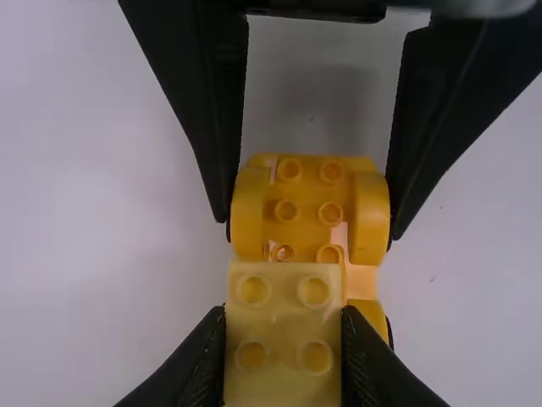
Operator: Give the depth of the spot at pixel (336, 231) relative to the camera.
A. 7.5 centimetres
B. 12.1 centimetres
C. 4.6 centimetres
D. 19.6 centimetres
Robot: B.
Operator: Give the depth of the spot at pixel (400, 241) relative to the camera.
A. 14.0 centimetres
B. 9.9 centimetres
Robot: A.
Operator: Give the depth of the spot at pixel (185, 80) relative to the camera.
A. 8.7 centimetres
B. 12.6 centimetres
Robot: A.
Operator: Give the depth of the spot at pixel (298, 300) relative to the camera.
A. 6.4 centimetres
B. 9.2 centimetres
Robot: B.
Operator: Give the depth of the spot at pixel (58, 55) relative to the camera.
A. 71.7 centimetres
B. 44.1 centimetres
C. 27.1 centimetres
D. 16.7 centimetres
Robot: D.
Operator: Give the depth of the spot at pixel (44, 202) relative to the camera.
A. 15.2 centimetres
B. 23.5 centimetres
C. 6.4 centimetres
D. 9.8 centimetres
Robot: A.
